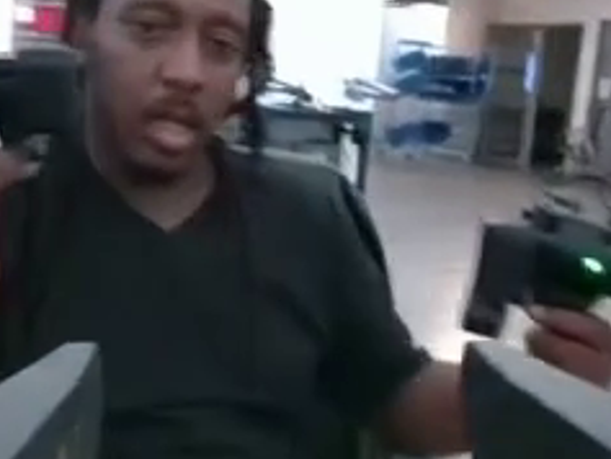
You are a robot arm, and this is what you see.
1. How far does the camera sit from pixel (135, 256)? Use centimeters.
roughly 80 centimeters
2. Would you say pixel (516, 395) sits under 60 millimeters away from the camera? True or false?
false
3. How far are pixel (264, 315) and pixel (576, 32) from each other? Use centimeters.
roughly 611 centimeters
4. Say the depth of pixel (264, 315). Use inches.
roughly 33 inches
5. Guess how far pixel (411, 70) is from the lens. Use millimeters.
roughly 6253 millimeters
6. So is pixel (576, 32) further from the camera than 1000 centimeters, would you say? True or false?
false
